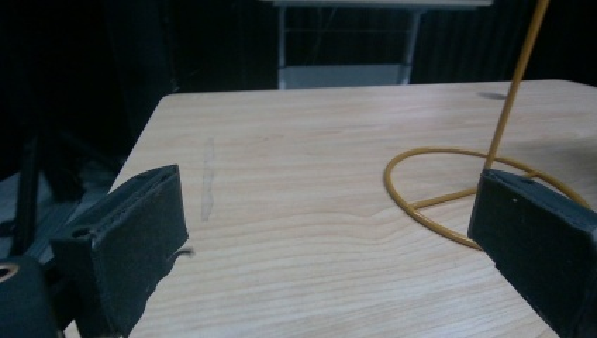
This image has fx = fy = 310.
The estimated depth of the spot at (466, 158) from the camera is 32.0 cm.
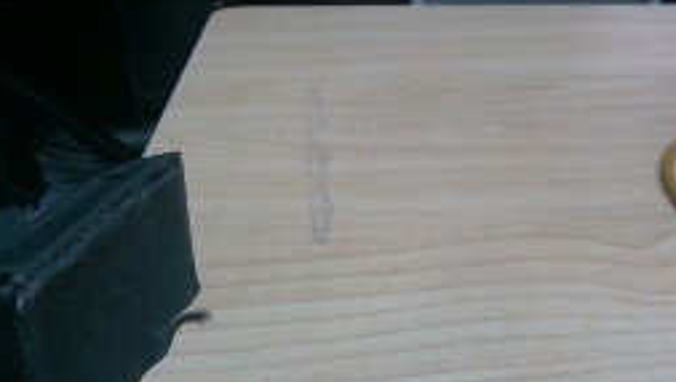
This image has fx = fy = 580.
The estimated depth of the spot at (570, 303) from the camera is 19.0 cm.
